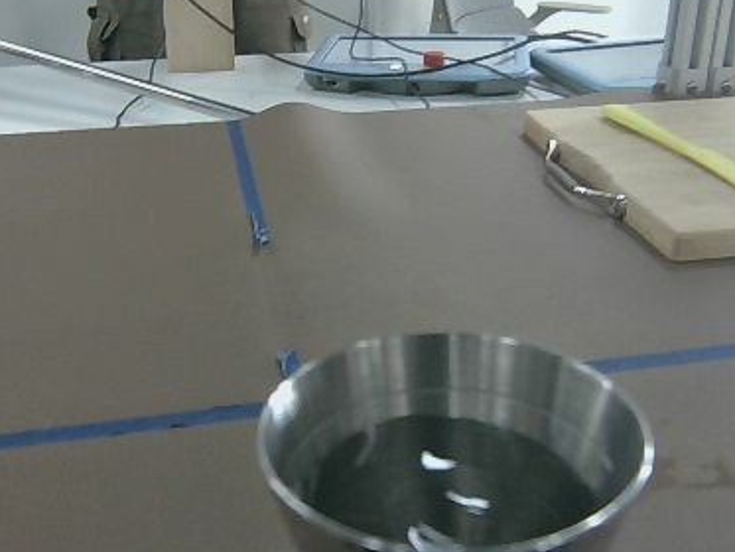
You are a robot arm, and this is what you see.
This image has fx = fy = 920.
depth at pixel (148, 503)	14.8 inches.
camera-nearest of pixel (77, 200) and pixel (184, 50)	Pixel (77, 200).
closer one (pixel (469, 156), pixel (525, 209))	Pixel (525, 209).
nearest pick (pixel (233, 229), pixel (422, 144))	Pixel (233, 229).
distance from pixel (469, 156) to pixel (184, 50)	24.2 inches.
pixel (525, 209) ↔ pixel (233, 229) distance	8.2 inches.
